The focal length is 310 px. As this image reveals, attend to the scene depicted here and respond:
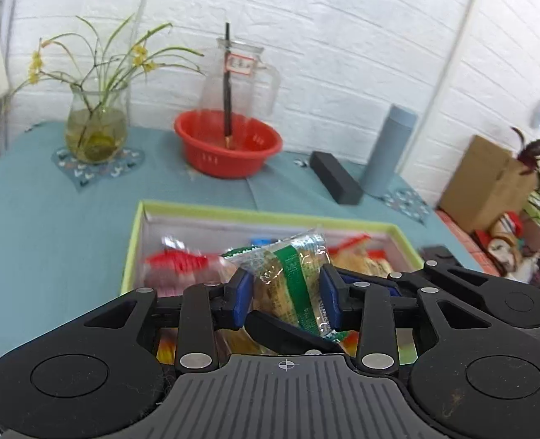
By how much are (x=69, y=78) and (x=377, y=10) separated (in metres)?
0.631

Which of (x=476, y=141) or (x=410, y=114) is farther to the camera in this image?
(x=476, y=141)

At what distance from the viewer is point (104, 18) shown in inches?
16.30

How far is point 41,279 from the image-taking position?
0.834ft

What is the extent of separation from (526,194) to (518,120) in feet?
0.814

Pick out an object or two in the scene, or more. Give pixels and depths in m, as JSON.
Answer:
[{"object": "tabletop", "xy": [55, 208], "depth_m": 0.334}, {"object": "green-edged box", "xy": [134, 237], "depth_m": 0.227}]

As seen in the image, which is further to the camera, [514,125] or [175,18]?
[514,125]

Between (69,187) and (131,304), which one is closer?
(131,304)

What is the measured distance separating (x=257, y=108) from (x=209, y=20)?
0.190m

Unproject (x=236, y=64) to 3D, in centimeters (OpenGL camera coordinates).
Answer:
(-5.5, 23.7, -43.3)

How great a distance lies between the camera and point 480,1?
0.472 metres

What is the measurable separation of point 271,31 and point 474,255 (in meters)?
0.713

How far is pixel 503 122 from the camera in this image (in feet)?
2.358

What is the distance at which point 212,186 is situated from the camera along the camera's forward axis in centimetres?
47.0

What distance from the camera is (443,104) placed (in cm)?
65.2

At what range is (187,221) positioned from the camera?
0.918 ft

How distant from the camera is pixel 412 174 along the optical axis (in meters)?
0.780

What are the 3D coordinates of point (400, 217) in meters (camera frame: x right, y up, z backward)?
(0.253, 0.002, -0.562)
